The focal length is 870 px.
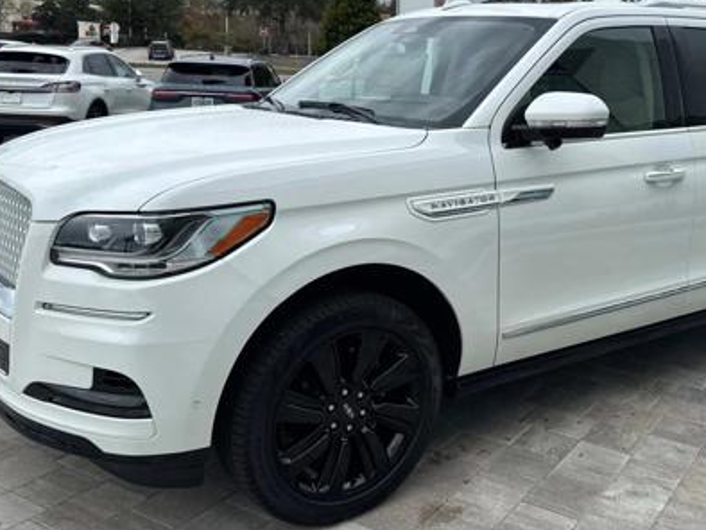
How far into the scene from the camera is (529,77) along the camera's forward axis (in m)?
3.31

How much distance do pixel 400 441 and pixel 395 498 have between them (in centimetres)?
25

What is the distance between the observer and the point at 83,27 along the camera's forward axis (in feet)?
250

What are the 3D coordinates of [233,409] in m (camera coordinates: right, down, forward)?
(-0.37, 0.45, 2.79)

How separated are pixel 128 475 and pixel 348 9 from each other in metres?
29.8

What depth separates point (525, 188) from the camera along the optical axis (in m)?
3.23

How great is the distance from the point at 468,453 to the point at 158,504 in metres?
1.23

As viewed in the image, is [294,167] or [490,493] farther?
[490,493]

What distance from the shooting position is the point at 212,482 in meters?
3.46

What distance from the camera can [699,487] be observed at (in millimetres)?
3335

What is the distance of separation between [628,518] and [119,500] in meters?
1.86

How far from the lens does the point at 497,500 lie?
3.26 meters

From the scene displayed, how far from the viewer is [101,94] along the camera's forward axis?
45.0 feet

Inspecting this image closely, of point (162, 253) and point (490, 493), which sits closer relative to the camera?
point (162, 253)

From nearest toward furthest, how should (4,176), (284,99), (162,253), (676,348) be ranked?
(162,253) → (4,176) → (284,99) → (676,348)

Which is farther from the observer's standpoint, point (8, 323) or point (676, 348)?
point (676, 348)

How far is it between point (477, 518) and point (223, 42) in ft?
253

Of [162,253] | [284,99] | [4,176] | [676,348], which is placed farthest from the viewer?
[676,348]

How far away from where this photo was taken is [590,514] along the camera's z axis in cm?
315

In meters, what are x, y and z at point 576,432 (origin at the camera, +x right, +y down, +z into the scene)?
(0.99, 0.74, 3.81)

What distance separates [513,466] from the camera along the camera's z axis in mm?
3513

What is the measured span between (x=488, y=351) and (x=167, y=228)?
4.47 feet

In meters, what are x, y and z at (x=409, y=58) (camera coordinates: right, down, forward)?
(0.25, -0.92, 3.81)
